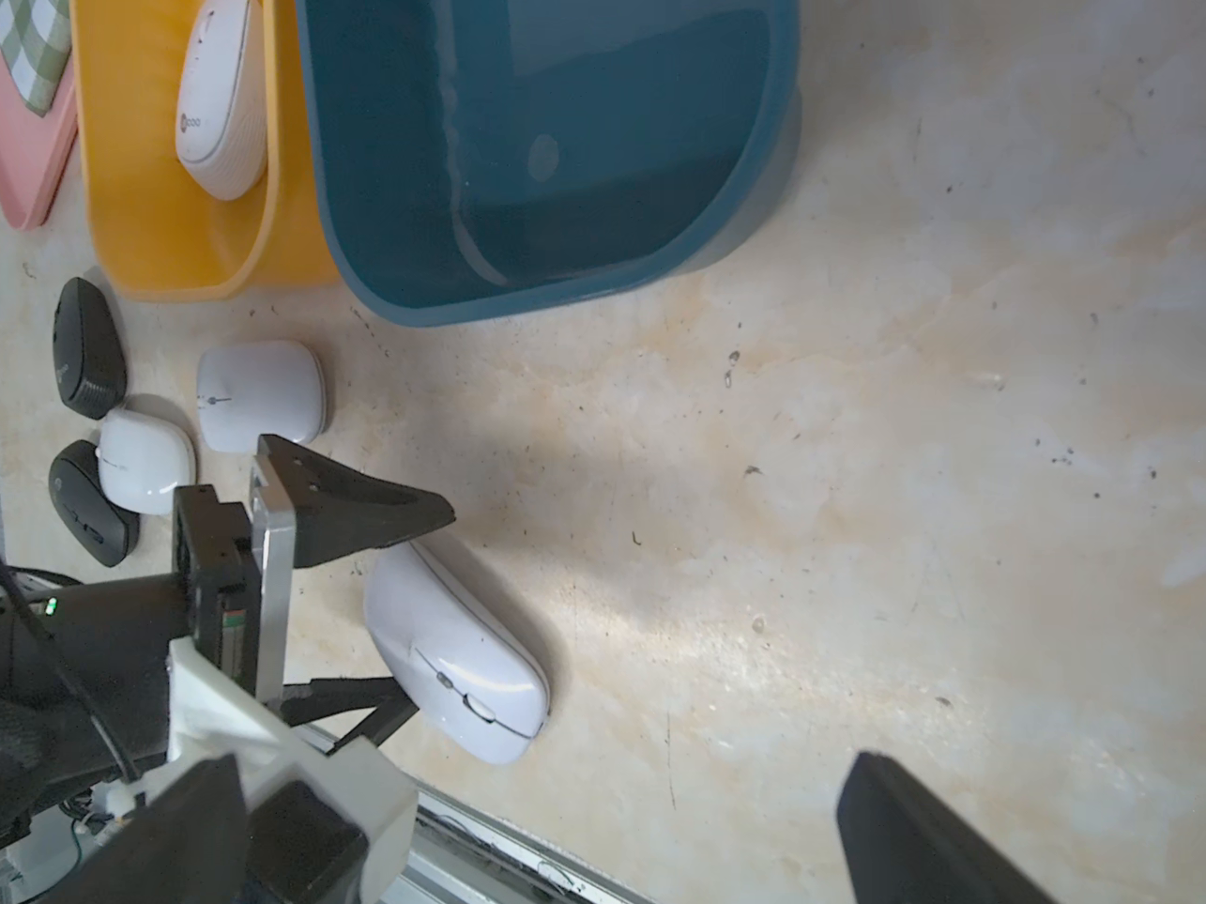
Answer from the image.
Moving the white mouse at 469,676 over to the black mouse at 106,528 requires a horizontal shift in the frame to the left.
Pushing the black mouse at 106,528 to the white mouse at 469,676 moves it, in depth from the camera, closer
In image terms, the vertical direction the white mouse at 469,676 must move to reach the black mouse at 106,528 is up.
